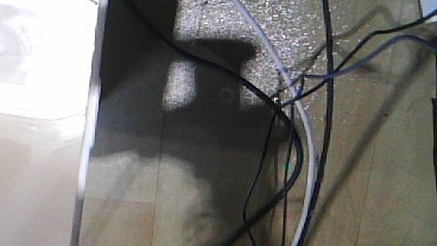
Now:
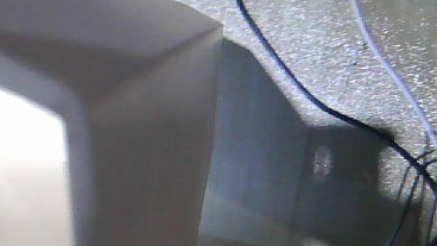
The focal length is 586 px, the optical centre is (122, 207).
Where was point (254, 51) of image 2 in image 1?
out of view
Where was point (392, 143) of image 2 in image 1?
[248, 83]
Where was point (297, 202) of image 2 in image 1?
[161, 151]
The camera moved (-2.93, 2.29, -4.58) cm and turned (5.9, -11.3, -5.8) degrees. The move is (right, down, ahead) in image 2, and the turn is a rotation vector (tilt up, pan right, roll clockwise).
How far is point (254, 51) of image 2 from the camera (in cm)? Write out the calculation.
In image 1: out of view, so can't triangulate
Depth by eye ≈ 72.2 cm
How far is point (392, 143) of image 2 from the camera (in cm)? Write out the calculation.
In image 1: (248, 83)
Lens distortion: small
Corrected for the turn = (248, 83) rotated by (-5.9, 11.3, 5.8) degrees = (383, 159)
Disparity in y = 159 − 143 = 16 px
Pixels from centre = 159 − 207 = -48 px
Depth = (focal length × move down − pixels from centre × move ahead) / disparity = (586 × 2.29 − (-48) × (-4.58)) / 16 = (1341.94 − 219.84) / 16 = 1122.1 / 16 = 70.1 cm
